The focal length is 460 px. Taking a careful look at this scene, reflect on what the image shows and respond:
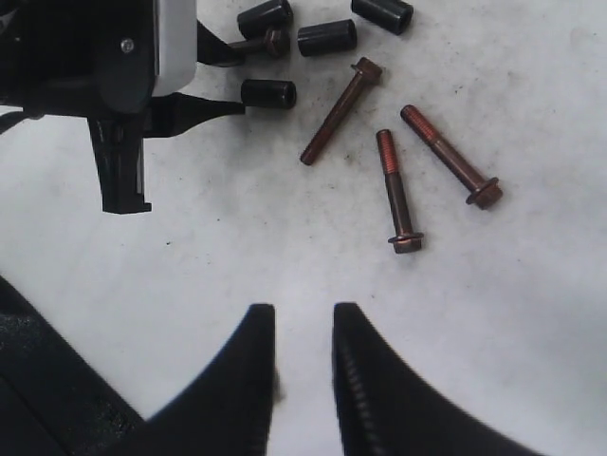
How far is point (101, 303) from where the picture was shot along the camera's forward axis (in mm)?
371

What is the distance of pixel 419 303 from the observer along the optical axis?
0.273 metres

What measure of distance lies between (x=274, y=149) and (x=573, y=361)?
8.31 inches

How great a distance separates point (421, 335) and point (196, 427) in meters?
0.227

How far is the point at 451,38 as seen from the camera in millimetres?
269

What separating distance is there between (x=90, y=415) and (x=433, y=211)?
0.306m

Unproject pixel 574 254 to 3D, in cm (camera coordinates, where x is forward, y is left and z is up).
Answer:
(24.2, -13.9, -2.5)

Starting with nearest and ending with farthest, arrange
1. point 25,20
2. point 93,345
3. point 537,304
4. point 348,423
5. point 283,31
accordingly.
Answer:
point 348,423 → point 25,20 → point 537,304 → point 283,31 → point 93,345

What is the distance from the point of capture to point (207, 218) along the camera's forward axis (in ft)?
1.095

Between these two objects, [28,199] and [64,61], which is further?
[28,199]

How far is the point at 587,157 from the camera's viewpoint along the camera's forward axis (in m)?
0.241

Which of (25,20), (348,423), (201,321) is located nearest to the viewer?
(348,423)

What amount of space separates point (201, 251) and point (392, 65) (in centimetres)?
18.1

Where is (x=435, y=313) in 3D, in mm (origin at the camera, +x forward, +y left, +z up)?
(269, -76, -62)

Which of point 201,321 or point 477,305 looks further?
point 201,321

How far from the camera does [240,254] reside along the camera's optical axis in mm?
322

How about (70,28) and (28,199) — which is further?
(28,199)

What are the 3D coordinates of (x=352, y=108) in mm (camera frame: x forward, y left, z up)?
(292, -30, 61)

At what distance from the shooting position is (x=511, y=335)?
0.253 metres

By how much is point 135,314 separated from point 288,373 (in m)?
0.133

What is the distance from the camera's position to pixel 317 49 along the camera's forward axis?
290 mm

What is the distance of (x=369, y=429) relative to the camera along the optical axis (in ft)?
0.238

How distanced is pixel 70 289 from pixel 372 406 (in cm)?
37.5
